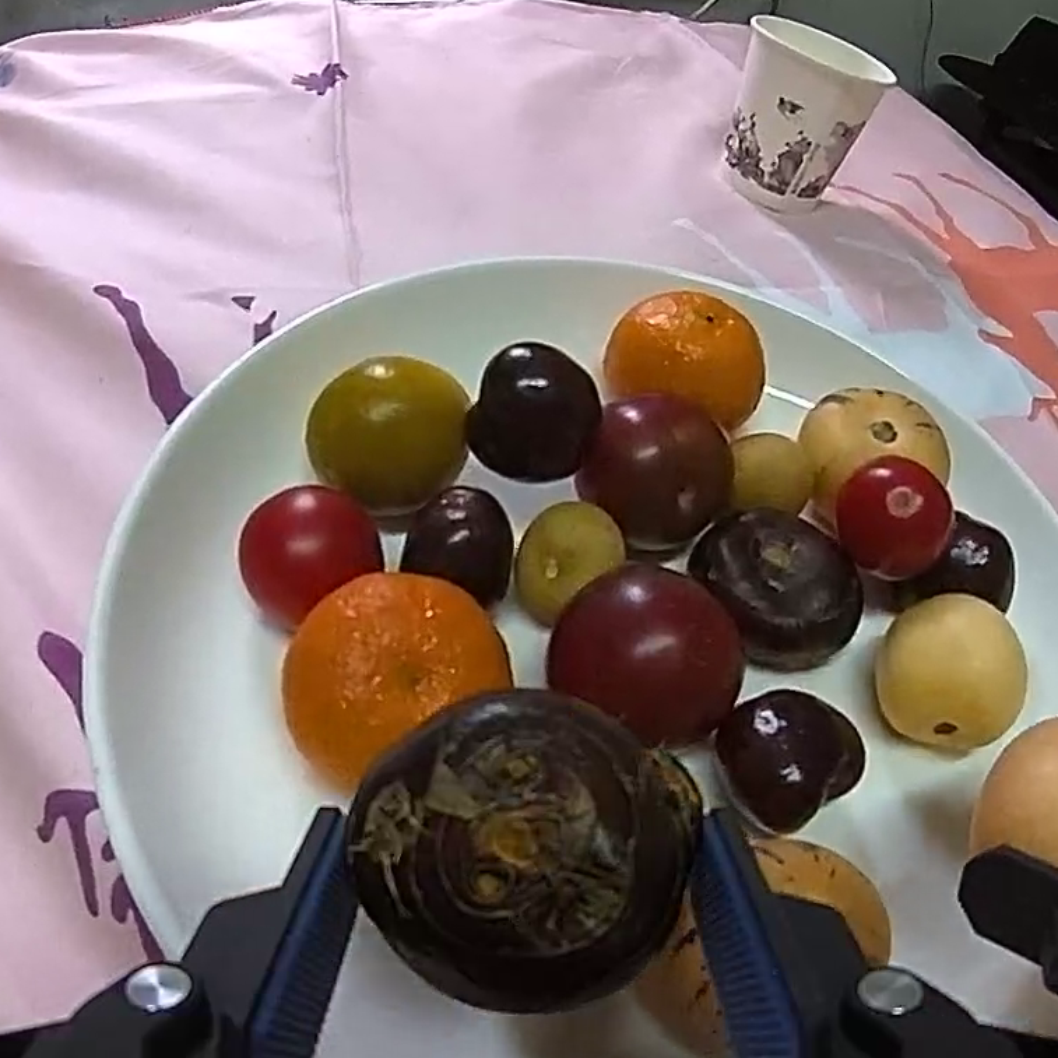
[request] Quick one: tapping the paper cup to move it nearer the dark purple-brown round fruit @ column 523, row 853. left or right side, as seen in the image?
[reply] right
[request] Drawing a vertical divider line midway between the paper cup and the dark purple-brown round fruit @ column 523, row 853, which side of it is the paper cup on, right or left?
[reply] right
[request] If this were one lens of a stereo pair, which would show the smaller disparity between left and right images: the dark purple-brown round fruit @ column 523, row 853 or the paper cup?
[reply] the paper cup
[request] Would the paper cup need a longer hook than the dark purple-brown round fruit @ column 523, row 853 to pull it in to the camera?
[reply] yes
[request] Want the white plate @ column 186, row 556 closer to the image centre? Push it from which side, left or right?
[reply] left
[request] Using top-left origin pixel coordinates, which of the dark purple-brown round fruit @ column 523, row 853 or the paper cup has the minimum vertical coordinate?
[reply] the paper cup
